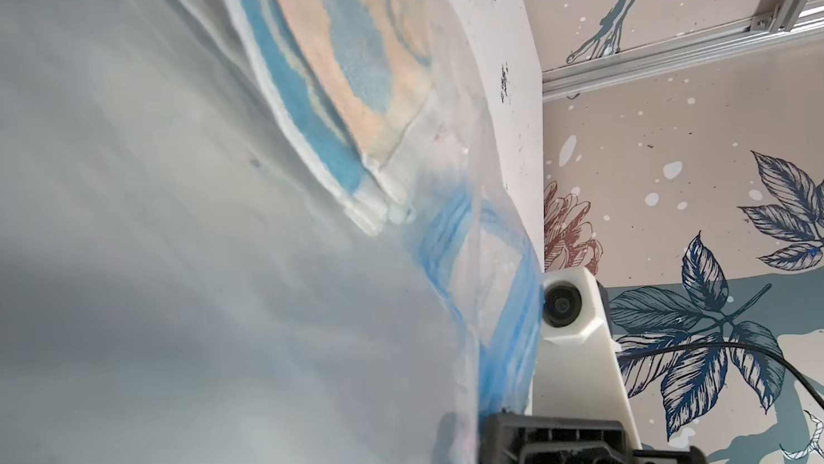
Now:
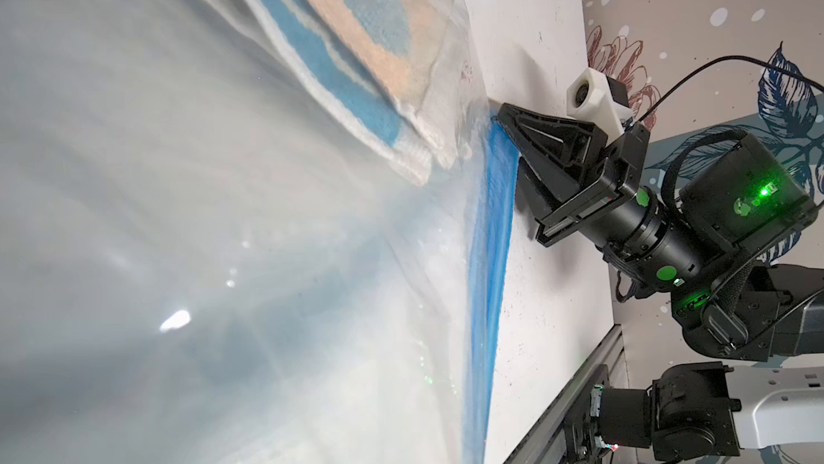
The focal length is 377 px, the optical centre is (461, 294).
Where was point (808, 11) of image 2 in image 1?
[719, 212]
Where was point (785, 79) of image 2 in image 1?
[703, 260]
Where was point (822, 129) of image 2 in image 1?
[732, 309]
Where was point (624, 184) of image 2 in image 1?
moved
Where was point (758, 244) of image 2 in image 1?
moved
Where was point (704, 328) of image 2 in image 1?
moved
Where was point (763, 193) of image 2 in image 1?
moved
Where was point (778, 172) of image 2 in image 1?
moved
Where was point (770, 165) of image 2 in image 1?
moved
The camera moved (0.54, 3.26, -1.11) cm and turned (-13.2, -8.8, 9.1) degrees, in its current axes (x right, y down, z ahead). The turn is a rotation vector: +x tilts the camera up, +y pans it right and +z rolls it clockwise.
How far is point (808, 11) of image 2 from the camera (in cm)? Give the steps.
Same point in image 1: (719, 212)
Lens distortion: small, but non-square pixels can throw off triangulation
Depth by eye ≈ 53.7 cm
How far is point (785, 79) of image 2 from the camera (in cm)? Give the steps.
Same point in image 1: (703, 260)
Lens distortion: small, but non-square pixels can throw off triangulation
Depth by eye ≈ 55.7 cm
